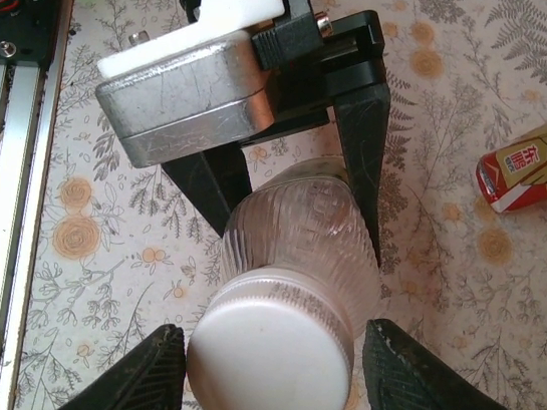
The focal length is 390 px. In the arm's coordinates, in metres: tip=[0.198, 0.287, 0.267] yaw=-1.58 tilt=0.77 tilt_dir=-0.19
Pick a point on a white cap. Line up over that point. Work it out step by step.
White cap: at (271, 345)
Where the gripper would land: (275, 339)
Gap right in the picture ≈ -0.002 m
Gap up in the picture ≈ -0.001 m
Picture right, in the arm's axes = (cos(yaw), sin(yaw)) = (cos(-1.58), sin(-1.58)) = (-0.009, -1.000)
Picture up, in the arm's axes = (-sin(yaw), cos(yaw)) = (1.000, -0.009)
Move = gap right * picture right + gap up * picture up = -0.002 * (-0.009, -1.000) + (-0.001) * (1.000, -0.009) = (-0.001, 0.002) m
Goal = tip + move = (0.198, 0.287) + (-0.001, 0.002) = (0.197, 0.289) m
Distance to move = sqrt((-0.001)^2 + 0.002^2) = 0.002 m
Already lined up (within 0.02 m)? 0.002 < 0.02, so yes
